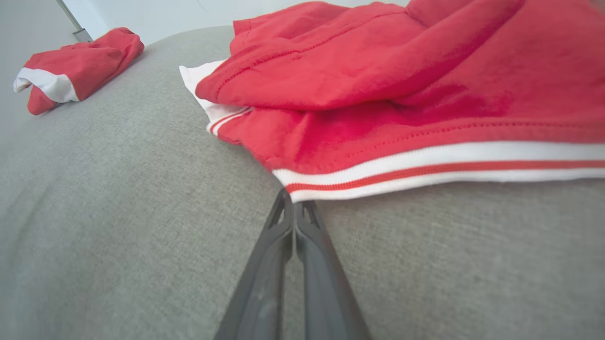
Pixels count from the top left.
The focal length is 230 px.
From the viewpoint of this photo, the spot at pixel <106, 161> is 18 cm away.
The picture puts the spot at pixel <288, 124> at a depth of 12 cm.
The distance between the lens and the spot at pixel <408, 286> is 8 cm.
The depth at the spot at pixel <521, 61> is 9 cm.
